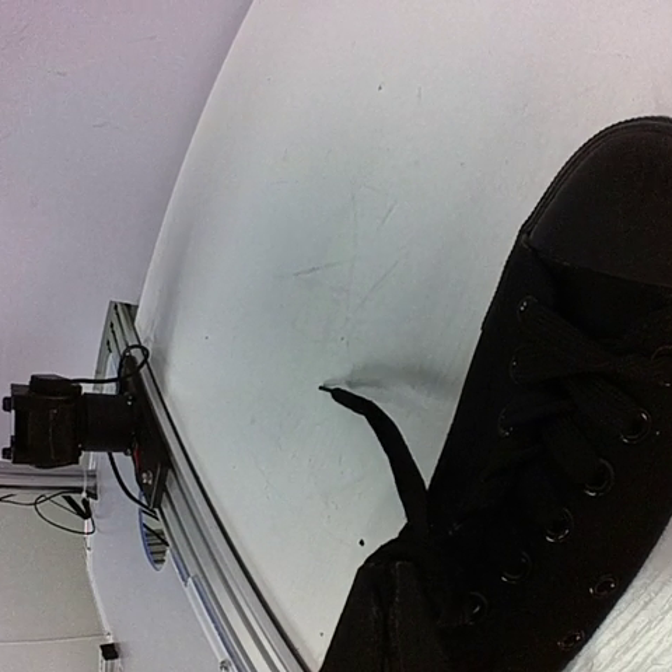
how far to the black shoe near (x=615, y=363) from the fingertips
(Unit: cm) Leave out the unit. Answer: 7.0
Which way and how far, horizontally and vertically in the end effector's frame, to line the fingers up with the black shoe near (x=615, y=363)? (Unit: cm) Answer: 5.2 to the right; 3.4 up
